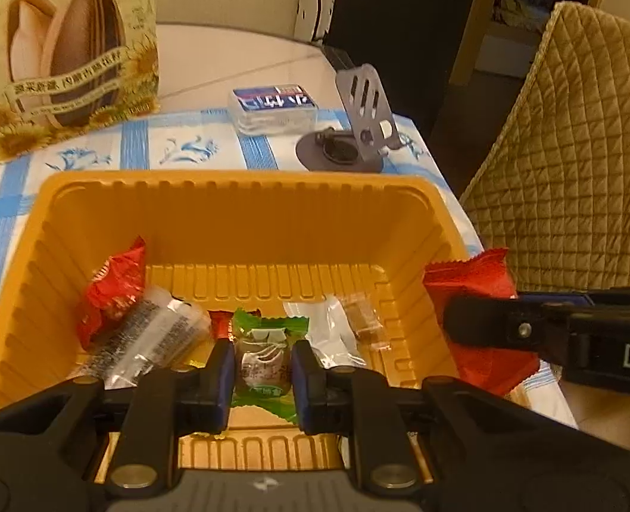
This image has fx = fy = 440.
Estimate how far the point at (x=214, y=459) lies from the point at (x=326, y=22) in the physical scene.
0.789m
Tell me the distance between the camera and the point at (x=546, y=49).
0.619m
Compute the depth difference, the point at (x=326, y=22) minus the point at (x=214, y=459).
0.551m
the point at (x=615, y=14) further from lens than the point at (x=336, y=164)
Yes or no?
Yes
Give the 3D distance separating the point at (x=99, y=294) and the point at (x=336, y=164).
0.260m
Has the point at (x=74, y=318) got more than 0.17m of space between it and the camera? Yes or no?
Yes
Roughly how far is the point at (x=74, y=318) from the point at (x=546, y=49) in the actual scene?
0.768m
